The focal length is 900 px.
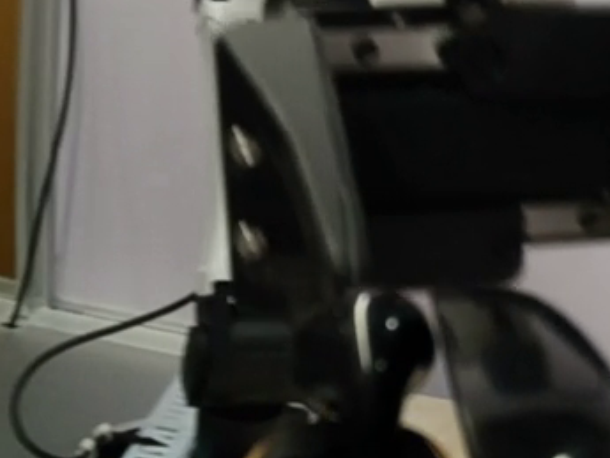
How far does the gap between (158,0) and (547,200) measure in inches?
23.42

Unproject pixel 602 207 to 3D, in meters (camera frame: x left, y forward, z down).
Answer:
(-0.075, 0.221, -0.005)

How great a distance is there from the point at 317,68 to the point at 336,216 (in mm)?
42

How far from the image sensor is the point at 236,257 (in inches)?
7.87

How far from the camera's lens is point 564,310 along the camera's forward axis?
2.543ft

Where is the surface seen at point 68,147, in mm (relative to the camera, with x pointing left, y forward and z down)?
(216, 808, -73)

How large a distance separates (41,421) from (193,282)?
0.707ft

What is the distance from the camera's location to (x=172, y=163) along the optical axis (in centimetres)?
79.7

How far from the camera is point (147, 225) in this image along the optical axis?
2.695ft

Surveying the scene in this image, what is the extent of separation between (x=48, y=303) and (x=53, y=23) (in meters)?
0.264

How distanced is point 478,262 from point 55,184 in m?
0.660

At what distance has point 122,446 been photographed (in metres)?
0.649

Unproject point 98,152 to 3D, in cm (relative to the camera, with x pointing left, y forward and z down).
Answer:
(18.7, 80.5, -6.8)

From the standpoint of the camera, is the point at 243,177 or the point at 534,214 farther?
the point at 534,214

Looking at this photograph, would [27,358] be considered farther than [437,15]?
Yes

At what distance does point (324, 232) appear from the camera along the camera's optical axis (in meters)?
0.144

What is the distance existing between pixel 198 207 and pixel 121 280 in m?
0.111

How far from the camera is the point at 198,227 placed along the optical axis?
2.664ft

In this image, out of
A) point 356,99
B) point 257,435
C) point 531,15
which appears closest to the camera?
point 531,15

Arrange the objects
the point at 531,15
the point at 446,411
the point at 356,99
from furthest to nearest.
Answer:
the point at 446,411, the point at 356,99, the point at 531,15

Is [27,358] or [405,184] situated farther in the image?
[27,358]

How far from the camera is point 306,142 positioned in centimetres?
15.9

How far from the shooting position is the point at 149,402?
711 millimetres
